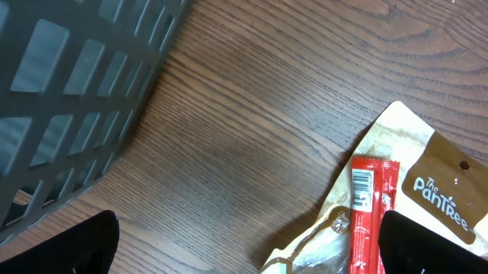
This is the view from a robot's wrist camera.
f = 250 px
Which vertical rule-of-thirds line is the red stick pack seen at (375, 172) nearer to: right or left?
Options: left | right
right

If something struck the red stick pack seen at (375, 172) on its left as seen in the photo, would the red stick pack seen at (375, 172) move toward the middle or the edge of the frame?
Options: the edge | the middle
the edge

